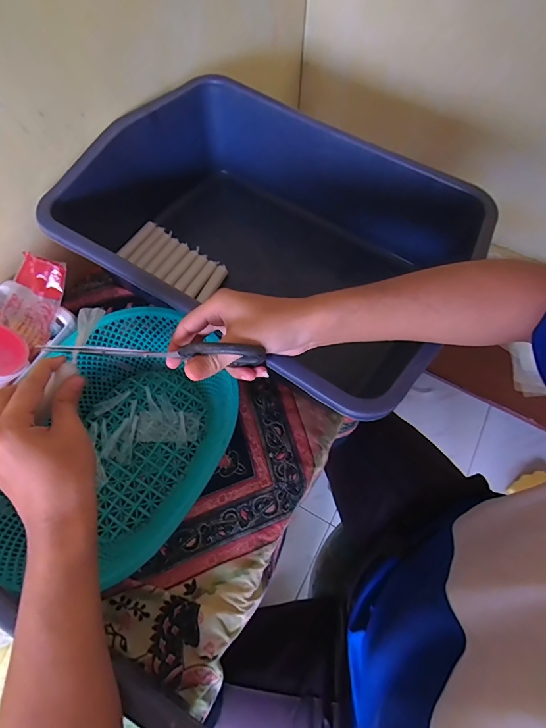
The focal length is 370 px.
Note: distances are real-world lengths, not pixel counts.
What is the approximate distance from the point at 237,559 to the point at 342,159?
1.831ft

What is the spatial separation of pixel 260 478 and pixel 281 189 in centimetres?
47.4

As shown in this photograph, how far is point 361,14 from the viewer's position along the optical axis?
0.860m

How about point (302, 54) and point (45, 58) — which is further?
point (302, 54)

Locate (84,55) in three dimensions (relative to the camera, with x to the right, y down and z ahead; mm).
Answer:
(-225, -368, 444)

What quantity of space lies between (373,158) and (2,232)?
0.490m

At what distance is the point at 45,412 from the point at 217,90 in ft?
1.802

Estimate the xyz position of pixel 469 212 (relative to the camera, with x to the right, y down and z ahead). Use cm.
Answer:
(26.0, -20.1, 49.2)

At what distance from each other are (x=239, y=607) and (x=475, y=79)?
1.149 metres

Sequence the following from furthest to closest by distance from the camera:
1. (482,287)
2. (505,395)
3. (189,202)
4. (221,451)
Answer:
(505,395) → (189,202) → (221,451) → (482,287)

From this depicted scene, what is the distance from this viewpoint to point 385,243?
59.3 cm

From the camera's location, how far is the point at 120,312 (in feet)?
1.471

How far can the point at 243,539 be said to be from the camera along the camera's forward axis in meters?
0.438

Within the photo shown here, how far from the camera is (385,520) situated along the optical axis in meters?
0.588

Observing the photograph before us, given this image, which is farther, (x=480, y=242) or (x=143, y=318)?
(x=480, y=242)

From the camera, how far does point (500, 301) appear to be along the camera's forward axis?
12.72 inches

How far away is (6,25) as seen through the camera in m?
0.367

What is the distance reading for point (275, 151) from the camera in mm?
596

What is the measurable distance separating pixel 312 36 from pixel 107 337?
0.948m

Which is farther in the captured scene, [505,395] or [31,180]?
[505,395]

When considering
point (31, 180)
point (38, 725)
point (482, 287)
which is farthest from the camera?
point (31, 180)

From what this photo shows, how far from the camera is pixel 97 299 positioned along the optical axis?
568 millimetres

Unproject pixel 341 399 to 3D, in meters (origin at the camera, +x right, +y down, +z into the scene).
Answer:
(0.066, 0.035, 0.357)
